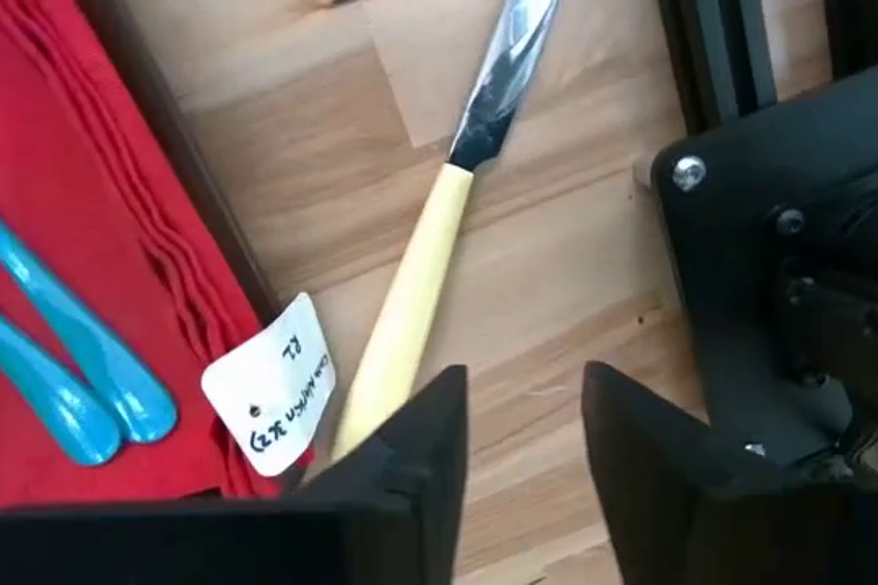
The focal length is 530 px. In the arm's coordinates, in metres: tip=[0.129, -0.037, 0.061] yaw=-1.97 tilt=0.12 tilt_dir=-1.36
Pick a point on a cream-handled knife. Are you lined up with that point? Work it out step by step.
Cream-handled knife: pixel (415, 278)
Going straight down, the gripper lands at: (482, 289)
Error right in the picture ≈ -0.022 m
Error up in the picture ≈ 0.007 m
Picture right, in the arm's axes = (cos(yaw), sin(yaw)) = (cos(-1.97), sin(-1.97)) = (-0.389, -0.921)
Picture up, in the arm's axes = (-sin(yaw), cos(yaw)) = (0.921, -0.389)
Move = error right × picture right + error up × picture up = -0.022 × (-0.389, -0.921) + 0.007 × (0.921, -0.389) = (0.015, 0.018) m
Goal = tip + move = (0.129, -0.037) + (0.015, 0.018) = (0.144, -0.019) m
Distance to move = √(0.015² + 0.018²) = 0.023 m
Lined up (within 0.02 m)? 0.023 ≥ 0.02, so no
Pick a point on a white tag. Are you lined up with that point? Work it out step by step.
White tag: pixel (273, 398)
Going straight down, the gripper lands at: (482, 289)
Error right in the picture ≈ -0.060 m
Error up in the picture ≈ -0.018 m
Picture right, in the arm's axes = (cos(yaw), sin(yaw)) = (cos(-1.97), sin(-1.97)) = (-0.389, -0.921)
Picture up, in the arm's axes = (-sin(yaw), cos(yaw)) = (0.921, -0.389)
Move = error right × picture right + error up × picture up = -0.060 × (-0.389, -0.921) + (-0.018) × (0.921, -0.389) = (0.007, 0.062) m
Goal = tip + move = (0.129, -0.037) + (0.007, 0.062) = (0.136, 0.025) m
Distance to move = √(0.007² + 0.062²) = 0.062 m
Lined up (within 0.02 m)? 0.062 ≥ 0.02, so no
